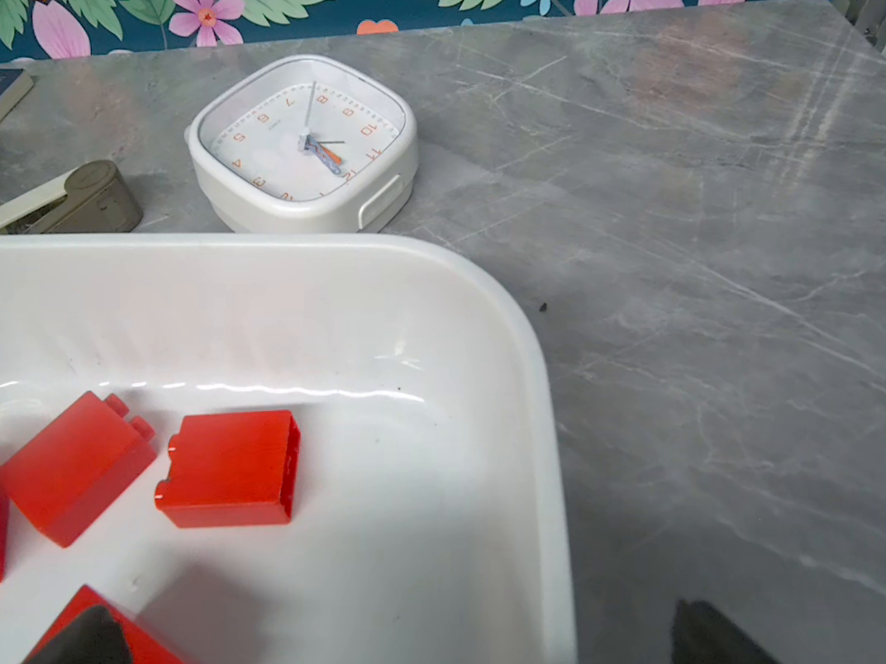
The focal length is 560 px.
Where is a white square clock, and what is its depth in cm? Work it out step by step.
Location: (305, 141)
Endpoints: (188, 144), (416, 144)
Span in the image = 416 − 188 = 228 px
Physical span ≈ 10.3 cm
Distance from the camera = focal length × physical span ÷ span in the image = 560 × 10.3 ÷ 228 = 25.3 cm
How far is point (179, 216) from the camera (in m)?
0.294
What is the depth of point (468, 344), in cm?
17.1
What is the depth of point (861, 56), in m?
0.330
